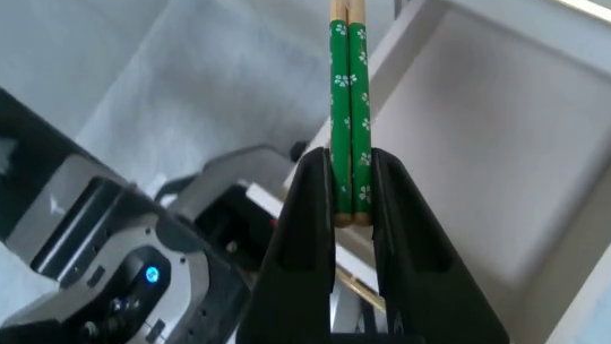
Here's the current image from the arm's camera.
Question: Determine whether point column 282, row 106 is positioned at a distance of less than 3000 mm from the camera. True or false?
Answer: true

Question: Work out how far point column 155, row 130 is from the camera's viewpoint.
Answer: about 1204 mm

Question: Find the depth of point column 106, row 9.
Answer: about 1054 mm

Question: Check whether the distance from the camera to point column 319, row 97 is below 2500 mm. True or false?
Answer: true

Question: How far does the camera sit from point column 471, row 94?
Answer: about 567 mm

Question: Depth of point column 273, row 83 from the viewer?
Answer: about 1123 mm

Question: How far is point column 206, row 96 from me, looking through this camera?
Answer: about 1171 mm

